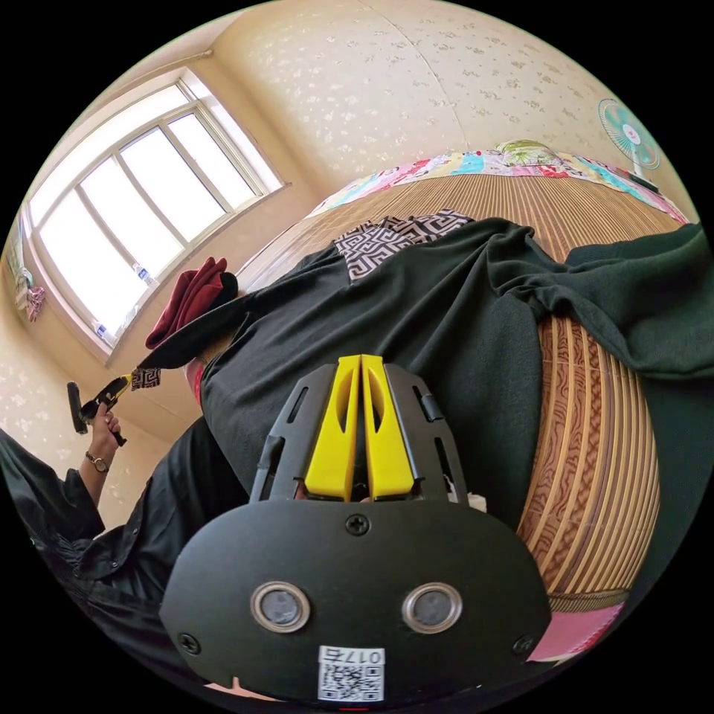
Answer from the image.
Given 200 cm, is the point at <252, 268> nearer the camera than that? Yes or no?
yes
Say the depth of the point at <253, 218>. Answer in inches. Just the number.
53.8
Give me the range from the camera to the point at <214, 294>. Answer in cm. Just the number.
55.3
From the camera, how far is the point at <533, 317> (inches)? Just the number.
5.2
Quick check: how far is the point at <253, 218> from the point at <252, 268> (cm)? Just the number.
100.8
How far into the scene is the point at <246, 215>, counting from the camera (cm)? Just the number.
132.0
